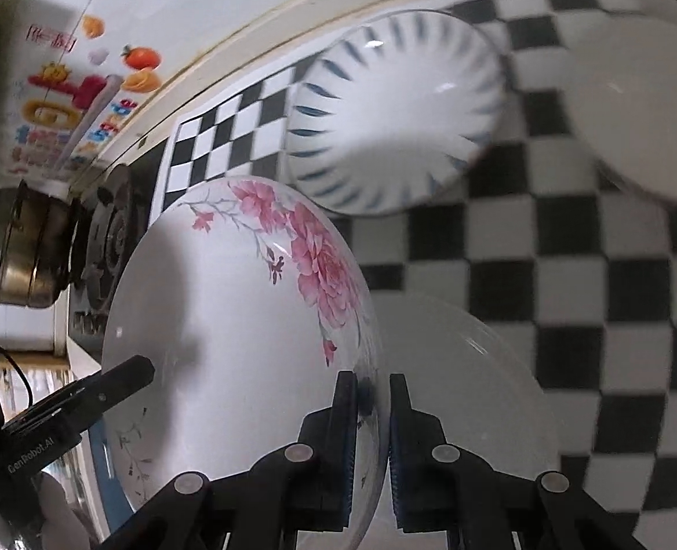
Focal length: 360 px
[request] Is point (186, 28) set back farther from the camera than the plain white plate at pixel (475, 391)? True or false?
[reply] true
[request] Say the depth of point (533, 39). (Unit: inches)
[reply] That's 8 in.
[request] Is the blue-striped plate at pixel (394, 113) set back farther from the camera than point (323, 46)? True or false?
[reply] false
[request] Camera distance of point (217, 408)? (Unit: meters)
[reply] 0.19 m.
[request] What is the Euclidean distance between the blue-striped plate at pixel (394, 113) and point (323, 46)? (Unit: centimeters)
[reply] About 14 cm, straight-line.
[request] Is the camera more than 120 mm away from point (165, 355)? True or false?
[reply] true
